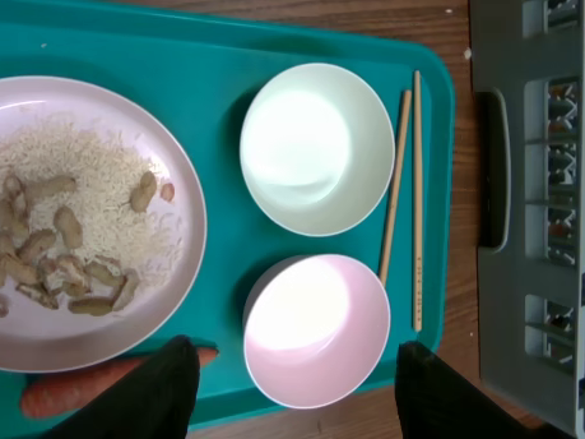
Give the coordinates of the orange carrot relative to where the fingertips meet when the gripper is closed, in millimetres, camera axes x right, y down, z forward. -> (-153, 85, 170)
